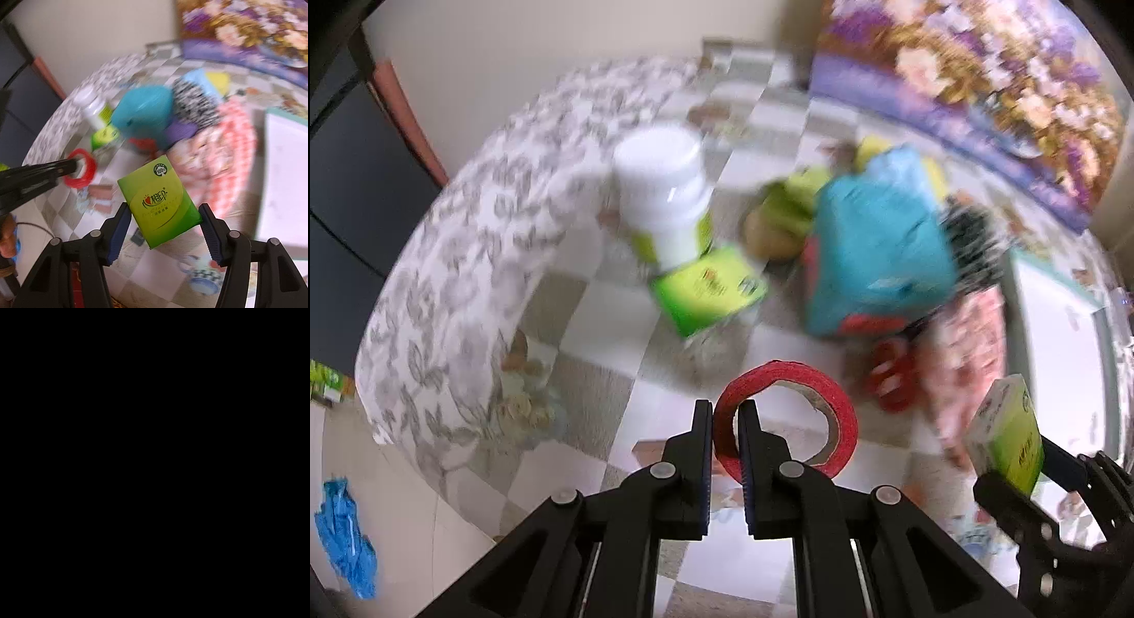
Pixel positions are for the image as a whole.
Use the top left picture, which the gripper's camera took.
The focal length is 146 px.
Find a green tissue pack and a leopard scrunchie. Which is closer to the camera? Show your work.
Green tissue pack: at (159, 204), depth ≈ 10.3 cm
Leopard scrunchie: at (194, 104), depth ≈ 14.5 cm
Comparison: 10.3 < 14.5
Closer: green tissue pack
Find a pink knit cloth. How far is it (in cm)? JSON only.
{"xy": [217, 144], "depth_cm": 18.3}
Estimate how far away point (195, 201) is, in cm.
18.2
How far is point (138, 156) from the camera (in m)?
0.243
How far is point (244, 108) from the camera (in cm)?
23.3
